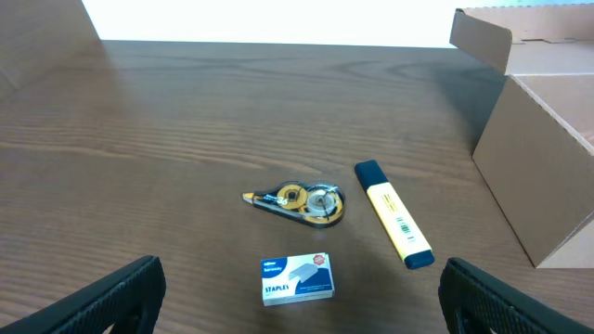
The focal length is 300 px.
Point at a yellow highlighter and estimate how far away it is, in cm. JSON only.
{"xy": [413, 249], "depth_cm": 23.9}
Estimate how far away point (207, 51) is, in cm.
57.0
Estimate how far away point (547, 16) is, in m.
0.32
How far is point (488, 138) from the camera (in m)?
0.31
